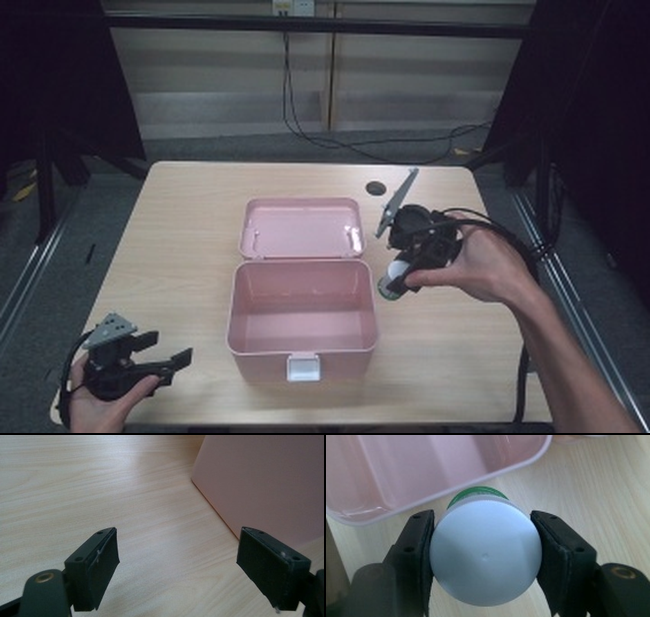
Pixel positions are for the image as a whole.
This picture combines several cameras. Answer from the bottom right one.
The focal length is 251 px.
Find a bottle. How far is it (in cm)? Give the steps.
Location: (485, 550)
Edge pixels: (444, 515), (526, 589)
Size in pixels = √((526 - 444)² + (589 - 515)²) = 110 px
True size ≈ 3.9 cm
Distance from the camera = focal length × true size / size in pixels = 251 × 3.9 / 110 = 8.9 cm
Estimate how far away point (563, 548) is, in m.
0.07
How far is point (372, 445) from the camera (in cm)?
28.3
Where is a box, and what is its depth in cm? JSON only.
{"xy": [405, 441], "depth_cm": 28.3}
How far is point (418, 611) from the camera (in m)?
0.08
